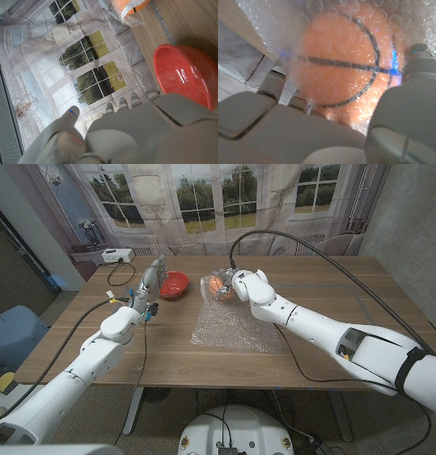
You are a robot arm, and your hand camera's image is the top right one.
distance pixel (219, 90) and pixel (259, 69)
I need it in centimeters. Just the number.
10.3
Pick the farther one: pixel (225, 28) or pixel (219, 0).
pixel (225, 28)
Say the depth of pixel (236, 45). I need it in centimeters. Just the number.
40.9
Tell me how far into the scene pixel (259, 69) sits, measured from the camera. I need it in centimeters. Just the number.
42.4
